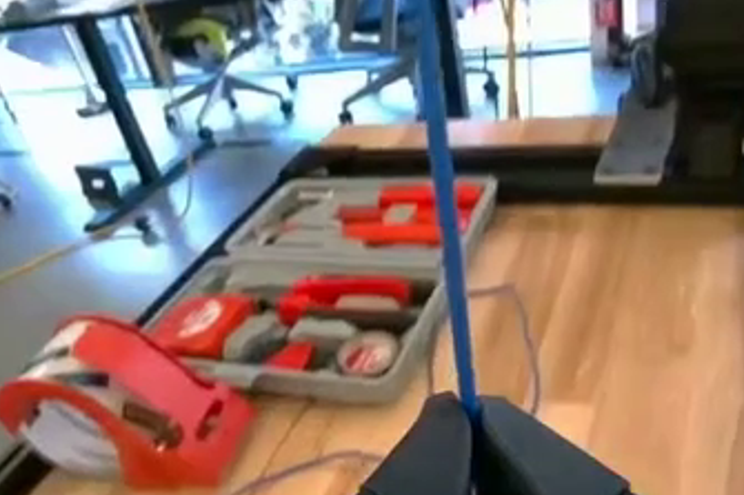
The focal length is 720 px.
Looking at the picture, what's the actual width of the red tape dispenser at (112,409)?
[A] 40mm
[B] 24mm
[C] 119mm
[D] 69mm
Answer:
C
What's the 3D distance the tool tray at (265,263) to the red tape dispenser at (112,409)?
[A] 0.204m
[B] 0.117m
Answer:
A
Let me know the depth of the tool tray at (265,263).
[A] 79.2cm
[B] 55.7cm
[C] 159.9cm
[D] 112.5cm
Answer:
B
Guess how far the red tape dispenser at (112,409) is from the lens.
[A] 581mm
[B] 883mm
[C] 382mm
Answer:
C
